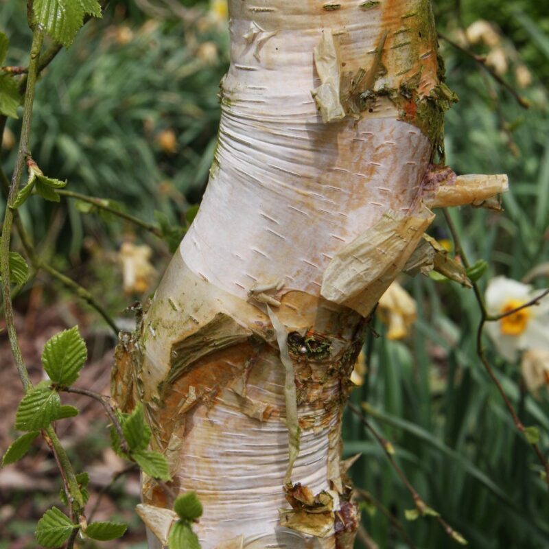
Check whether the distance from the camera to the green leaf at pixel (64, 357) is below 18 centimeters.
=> No.
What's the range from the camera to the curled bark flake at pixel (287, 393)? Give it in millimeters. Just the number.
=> 502
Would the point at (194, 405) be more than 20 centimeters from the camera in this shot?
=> Yes.
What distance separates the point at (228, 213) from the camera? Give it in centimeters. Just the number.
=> 50.2
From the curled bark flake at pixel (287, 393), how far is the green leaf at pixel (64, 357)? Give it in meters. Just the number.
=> 0.110
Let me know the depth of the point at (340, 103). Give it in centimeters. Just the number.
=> 46.6
